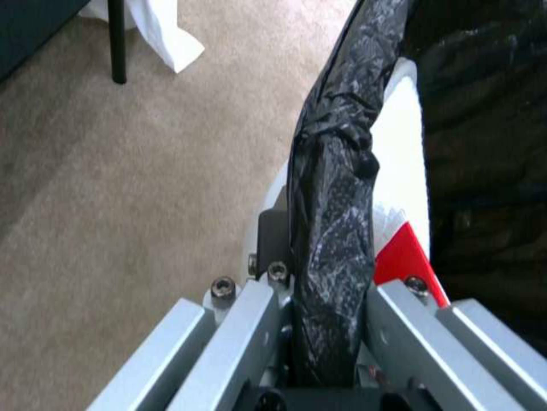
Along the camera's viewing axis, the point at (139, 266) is 43.9 centimeters out.
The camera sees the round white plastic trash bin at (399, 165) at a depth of 15.4 centimeters.
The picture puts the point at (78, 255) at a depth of 41.0 centimeters.
